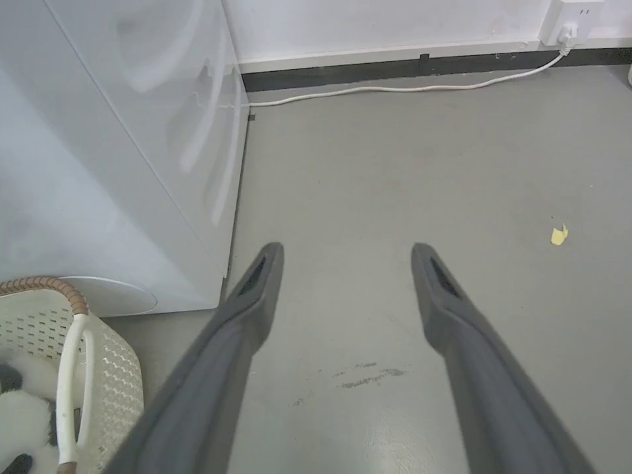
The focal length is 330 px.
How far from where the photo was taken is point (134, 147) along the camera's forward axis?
266 millimetres

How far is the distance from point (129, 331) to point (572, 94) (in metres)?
0.944

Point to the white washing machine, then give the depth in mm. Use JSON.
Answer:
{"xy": [49, 165], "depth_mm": 213}

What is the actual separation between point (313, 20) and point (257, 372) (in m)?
0.633

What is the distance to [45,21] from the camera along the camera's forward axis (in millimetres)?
183

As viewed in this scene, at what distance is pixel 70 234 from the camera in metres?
0.276

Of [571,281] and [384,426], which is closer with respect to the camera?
[384,426]

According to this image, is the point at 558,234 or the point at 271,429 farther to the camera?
the point at 558,234

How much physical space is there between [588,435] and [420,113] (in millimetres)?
583

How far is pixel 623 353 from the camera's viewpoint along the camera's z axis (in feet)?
1.199

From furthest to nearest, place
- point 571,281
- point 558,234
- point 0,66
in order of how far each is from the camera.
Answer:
point 558,234 > point 571,281 > point 0,66

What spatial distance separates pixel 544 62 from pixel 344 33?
1.534ft

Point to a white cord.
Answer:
[412,87]

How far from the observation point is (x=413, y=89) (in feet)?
2.247

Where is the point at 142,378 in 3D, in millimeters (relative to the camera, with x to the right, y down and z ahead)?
(-213, 174, 405)

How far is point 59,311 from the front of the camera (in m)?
0.355

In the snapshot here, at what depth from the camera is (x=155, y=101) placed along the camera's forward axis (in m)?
0.305

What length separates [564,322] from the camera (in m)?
0.397

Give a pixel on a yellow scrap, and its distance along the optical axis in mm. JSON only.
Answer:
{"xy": [558, 234], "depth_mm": 470}

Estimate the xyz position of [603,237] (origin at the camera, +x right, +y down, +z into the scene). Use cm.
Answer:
(44.4, 0.2, 45.8)
